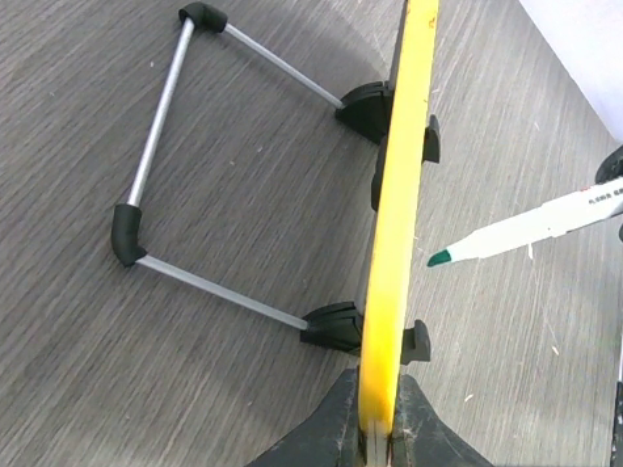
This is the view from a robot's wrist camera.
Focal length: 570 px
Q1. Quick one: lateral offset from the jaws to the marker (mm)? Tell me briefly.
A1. Best guess: 61 mm right.

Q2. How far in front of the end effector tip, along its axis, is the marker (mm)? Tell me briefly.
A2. 38 mm forward.

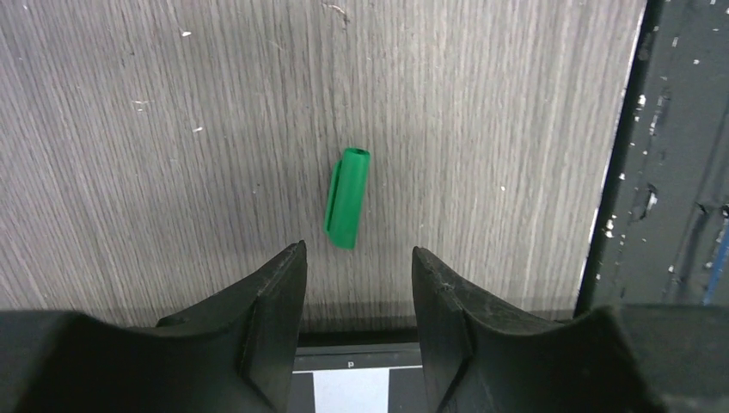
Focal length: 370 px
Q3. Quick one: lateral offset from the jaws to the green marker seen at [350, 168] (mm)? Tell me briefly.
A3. Best guess: 3 mm left.

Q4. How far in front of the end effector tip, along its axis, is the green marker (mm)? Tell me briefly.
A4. 26 mm forward.

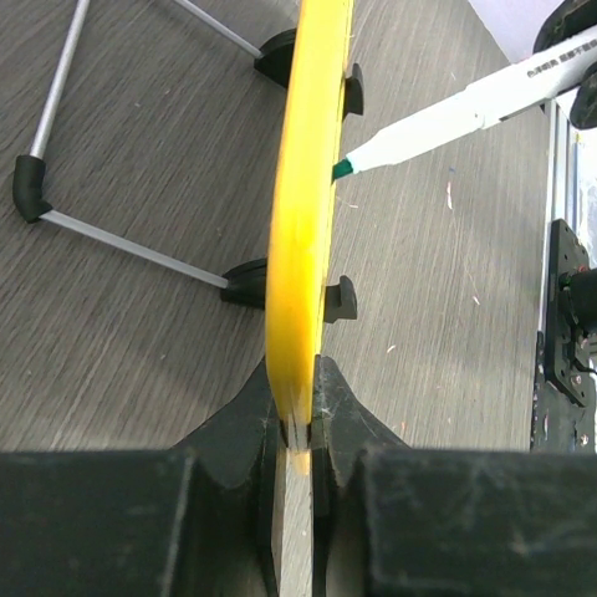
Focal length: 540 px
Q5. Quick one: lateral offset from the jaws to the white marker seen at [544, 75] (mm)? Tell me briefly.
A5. Best guess: 51 mm right.

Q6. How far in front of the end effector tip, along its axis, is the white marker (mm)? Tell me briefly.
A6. 22 mm forward.

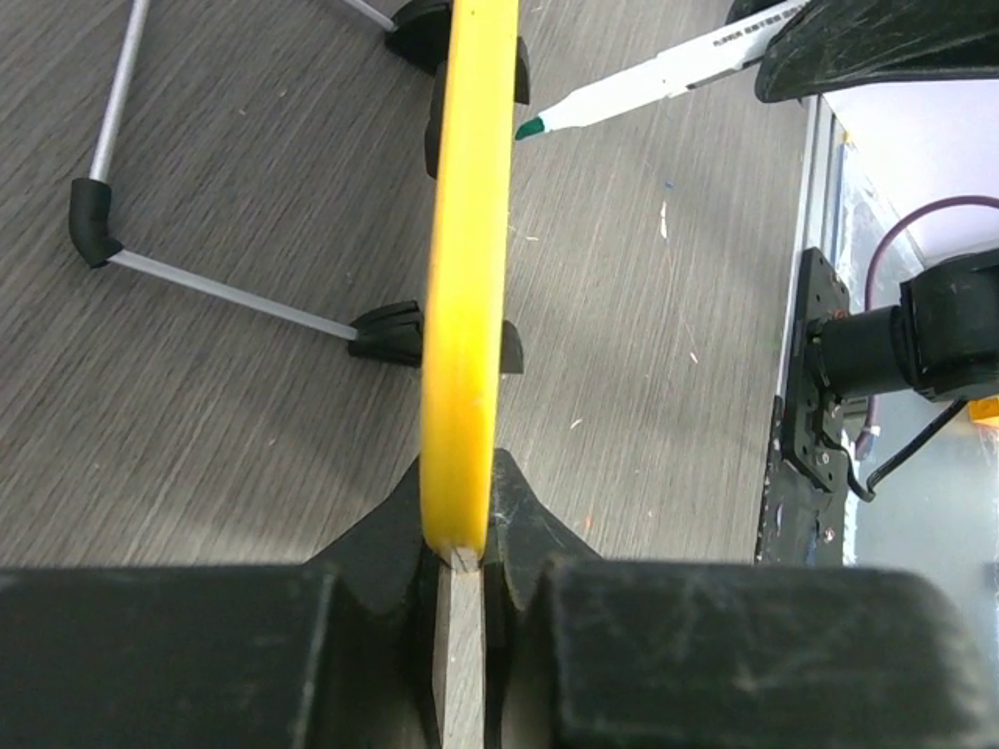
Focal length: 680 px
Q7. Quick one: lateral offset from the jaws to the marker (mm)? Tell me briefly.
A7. Best guess: 57 mm right.

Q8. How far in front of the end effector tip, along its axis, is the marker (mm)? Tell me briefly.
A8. 64 mm forward.

